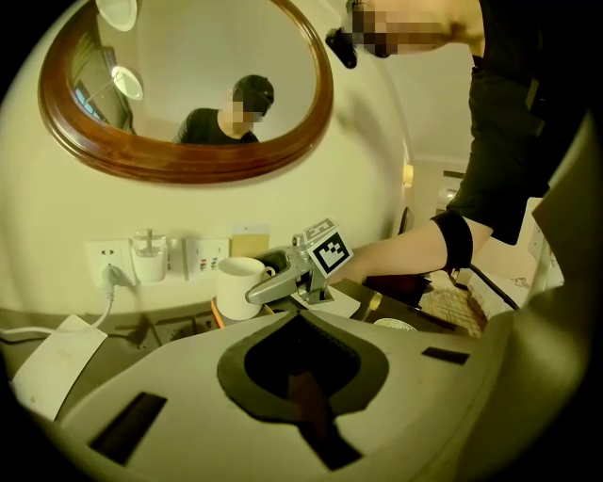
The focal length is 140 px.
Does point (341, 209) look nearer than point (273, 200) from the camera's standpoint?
No

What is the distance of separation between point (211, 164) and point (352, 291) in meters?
0.490

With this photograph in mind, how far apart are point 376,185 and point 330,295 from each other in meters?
0.887

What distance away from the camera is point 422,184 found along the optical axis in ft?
9.331

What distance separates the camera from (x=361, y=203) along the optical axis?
72.9cm

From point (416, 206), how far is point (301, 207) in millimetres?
4122

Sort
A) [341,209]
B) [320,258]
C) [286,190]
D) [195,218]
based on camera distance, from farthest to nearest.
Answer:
[341,209] → [286,190] → [195,218] → [320,258]

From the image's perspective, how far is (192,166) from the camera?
0.189m

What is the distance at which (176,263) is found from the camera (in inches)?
8.66

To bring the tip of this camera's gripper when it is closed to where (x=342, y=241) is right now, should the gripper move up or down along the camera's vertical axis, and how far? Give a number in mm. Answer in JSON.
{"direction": "up", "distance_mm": 50}

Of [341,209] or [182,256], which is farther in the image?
[341,209]

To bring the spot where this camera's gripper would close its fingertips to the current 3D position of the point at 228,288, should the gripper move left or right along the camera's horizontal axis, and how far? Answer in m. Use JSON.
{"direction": "left", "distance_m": 0.117}

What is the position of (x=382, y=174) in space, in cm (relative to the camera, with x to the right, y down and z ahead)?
(64.0, -48.9, 92.5)

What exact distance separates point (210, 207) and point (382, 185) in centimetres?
114.8

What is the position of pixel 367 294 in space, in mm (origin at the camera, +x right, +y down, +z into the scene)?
(227, 176, 412)

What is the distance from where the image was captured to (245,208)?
0.302 metres

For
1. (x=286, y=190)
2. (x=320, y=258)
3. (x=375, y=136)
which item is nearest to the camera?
(x=320, y=258)

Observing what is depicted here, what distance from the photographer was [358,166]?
2.042 ft

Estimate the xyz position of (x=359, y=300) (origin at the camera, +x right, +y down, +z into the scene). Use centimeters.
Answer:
(17.9, 17.7, 37.0)

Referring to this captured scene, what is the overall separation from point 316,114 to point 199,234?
45.3cm

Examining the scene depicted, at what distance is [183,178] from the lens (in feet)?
0.605

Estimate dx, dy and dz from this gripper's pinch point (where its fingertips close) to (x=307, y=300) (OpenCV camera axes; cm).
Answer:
(1.2, 6.2, 14.4)

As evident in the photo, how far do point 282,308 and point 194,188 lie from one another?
0.307 metres

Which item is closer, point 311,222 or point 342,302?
point 342,302

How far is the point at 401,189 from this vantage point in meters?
1.760

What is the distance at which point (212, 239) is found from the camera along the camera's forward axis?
0.264m

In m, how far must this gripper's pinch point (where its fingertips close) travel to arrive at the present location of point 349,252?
0.145
